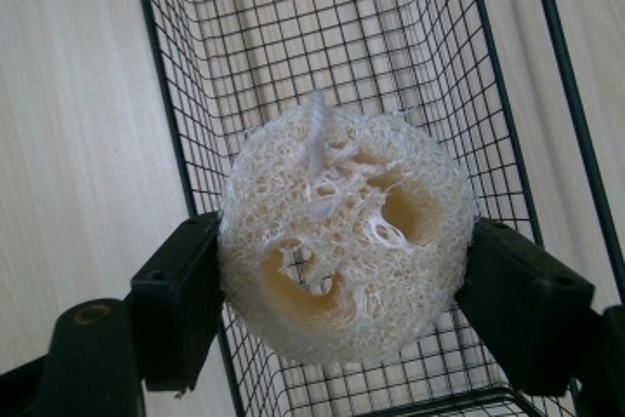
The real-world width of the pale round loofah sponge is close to 5 centimeters.
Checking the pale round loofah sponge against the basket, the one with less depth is the pale round loofah sponge.
